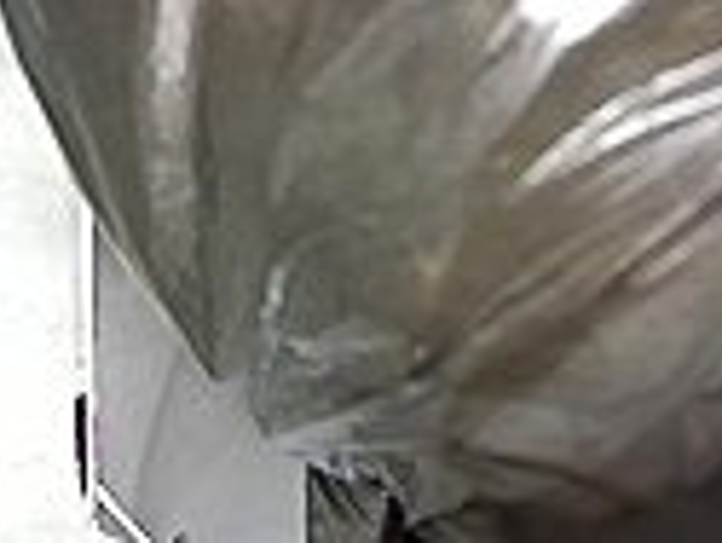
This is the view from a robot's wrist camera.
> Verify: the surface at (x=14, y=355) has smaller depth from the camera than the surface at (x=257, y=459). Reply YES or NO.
NO.
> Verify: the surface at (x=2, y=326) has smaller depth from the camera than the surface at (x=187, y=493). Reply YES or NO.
NO.
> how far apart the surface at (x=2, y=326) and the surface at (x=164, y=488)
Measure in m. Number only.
0.367
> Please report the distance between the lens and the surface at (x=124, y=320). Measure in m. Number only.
0.280
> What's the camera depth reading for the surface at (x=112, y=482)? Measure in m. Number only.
0.291
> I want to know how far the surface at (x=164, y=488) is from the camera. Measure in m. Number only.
0.302
